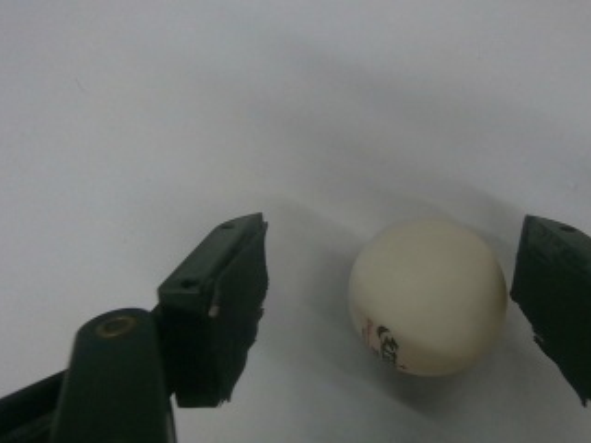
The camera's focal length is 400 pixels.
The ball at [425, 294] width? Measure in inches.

1.4in.

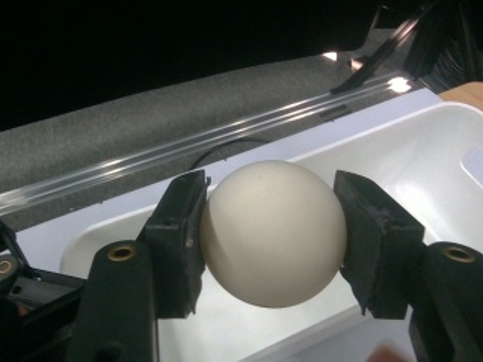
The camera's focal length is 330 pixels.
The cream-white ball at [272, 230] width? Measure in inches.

1.5in.

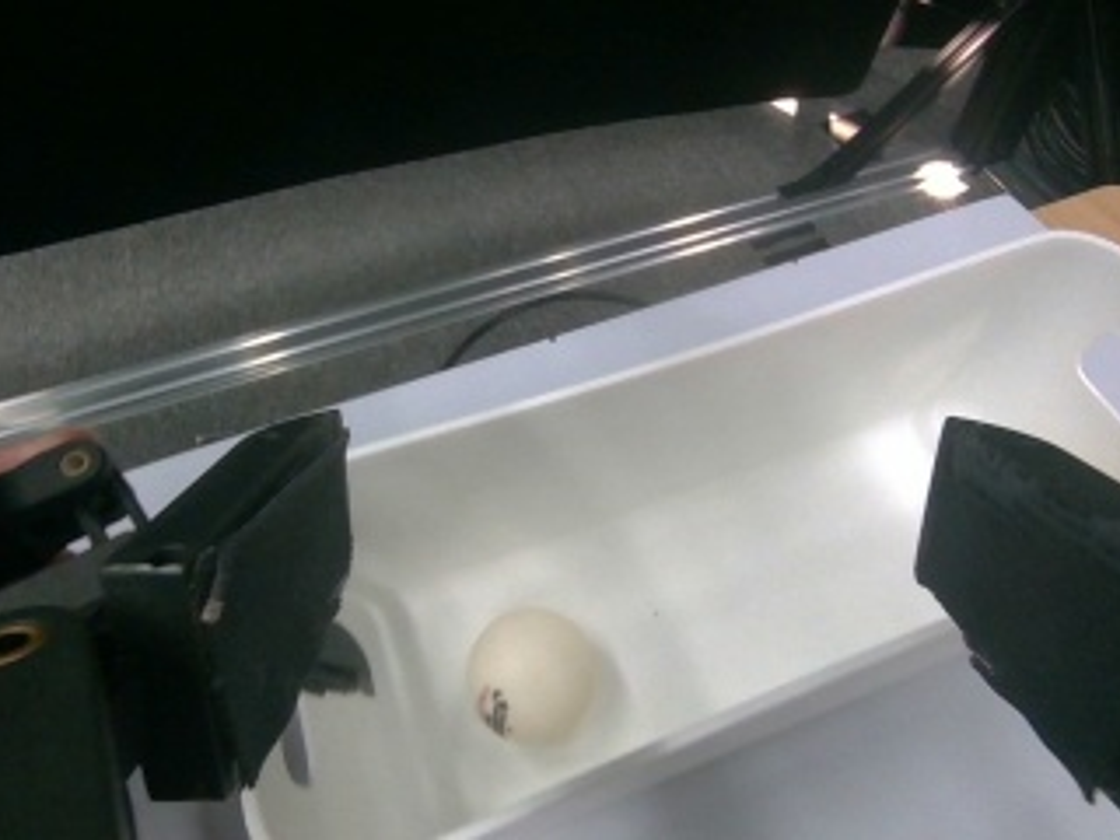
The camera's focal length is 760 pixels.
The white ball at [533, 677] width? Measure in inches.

1.7in.

